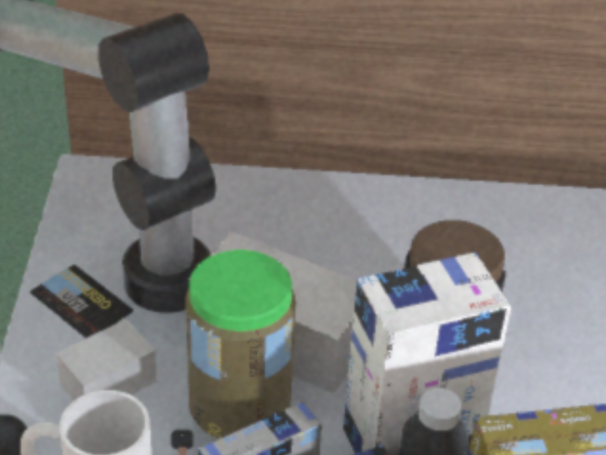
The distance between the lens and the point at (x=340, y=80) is 141 centimeters.
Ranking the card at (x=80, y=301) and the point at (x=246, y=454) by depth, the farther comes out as the card at (x=80, y=301).
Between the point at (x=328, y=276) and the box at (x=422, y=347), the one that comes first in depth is the box at (x=422, y=347).
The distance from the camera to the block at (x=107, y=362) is 111 centimeters.
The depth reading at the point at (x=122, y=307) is 121 centimeters.
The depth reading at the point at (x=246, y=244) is 118 centimeters.
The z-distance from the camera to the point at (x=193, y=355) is 106 centimeters.
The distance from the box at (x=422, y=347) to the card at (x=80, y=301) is 37 centimeters.
